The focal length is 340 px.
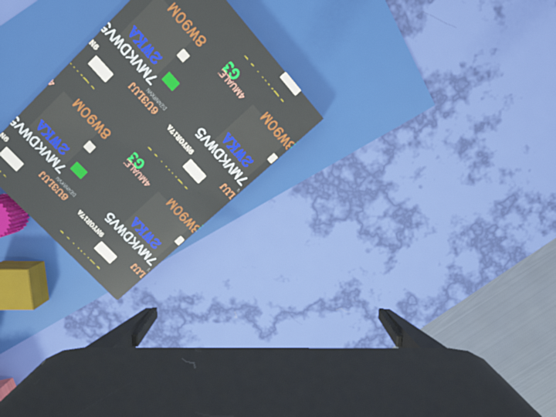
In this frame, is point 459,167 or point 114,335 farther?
point 459,167

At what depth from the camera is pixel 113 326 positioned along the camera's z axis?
28.5 centimetres

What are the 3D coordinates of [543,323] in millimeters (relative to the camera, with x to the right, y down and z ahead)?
(372, 162, 483)

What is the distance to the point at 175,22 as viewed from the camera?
0.745 feet

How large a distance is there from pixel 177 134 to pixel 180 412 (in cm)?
20.5

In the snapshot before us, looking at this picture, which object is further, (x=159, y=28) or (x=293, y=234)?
(x=293, y=234)

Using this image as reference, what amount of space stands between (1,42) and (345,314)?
0.326 meters

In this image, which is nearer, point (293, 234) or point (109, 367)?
point (109, 367)

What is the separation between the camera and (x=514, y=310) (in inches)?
20.98

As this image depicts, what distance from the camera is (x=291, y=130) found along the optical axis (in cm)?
24.0

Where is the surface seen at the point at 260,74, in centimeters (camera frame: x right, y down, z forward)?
(-1.2, -9.1, 23.3)

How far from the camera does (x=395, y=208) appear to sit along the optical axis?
0.874ft

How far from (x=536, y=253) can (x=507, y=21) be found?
505mm

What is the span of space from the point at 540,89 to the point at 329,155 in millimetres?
160

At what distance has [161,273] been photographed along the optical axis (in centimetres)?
27.7

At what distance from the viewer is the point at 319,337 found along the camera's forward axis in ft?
0.941

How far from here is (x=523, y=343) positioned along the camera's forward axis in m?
0.478
